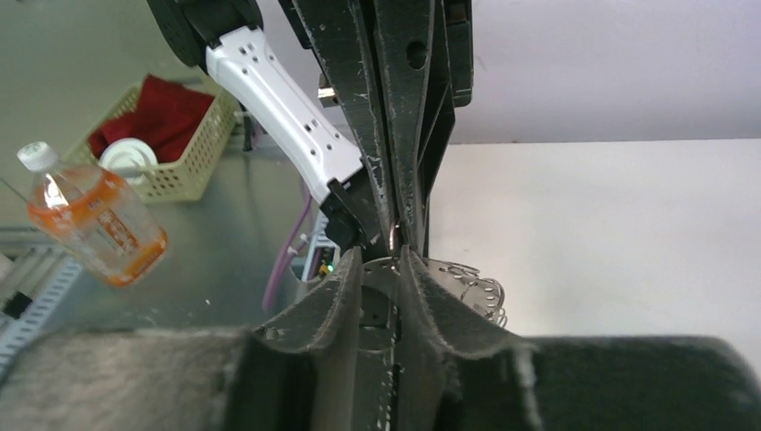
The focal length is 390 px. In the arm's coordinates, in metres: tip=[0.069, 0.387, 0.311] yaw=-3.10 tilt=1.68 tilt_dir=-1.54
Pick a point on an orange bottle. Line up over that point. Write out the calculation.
Orange bottle: at (85, 206)
Where the gripper would land: below the image
Gap right in the image ≈ -0.355 m
Gap up in the image ≈ 0.223 m
Image right, in the arm's axes = (cos(yaw), sin(yaw)) = (cos(-3.10), sin(-3.10)) = (-0.999, -0.042)
Image up, in the arm's axes = (-sin(yaw), cos(yaw)) = (0.042, -0.999)
Move = gap right · image right + gap up · image up = -0.355 · (-0.999, -0.042) + 0.223 · (0.042, -0.999) = (0.364, -0.208) m
Target = tip + move = (0.069, 0.387) + (0.364, -0.208) = (0.433, 0.179) m
Distance to move = √(0.364² + (-0.208)²) = 0.419 m
Lined up to begin with (within 0.02 m)? 0.419 ≥ 0.02, so no
